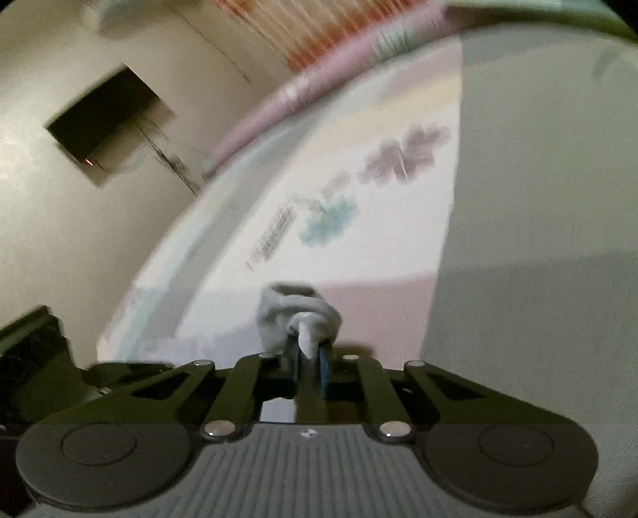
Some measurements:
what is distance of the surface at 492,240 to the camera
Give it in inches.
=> 5.8 in.
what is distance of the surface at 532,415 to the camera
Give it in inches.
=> 2.0 in.
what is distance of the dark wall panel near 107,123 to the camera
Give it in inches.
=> 54.1 in.
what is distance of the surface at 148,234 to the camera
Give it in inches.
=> 65.1 in.
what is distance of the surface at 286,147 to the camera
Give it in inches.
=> 25.0 in.
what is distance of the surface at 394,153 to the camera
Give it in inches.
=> 11.4 in.
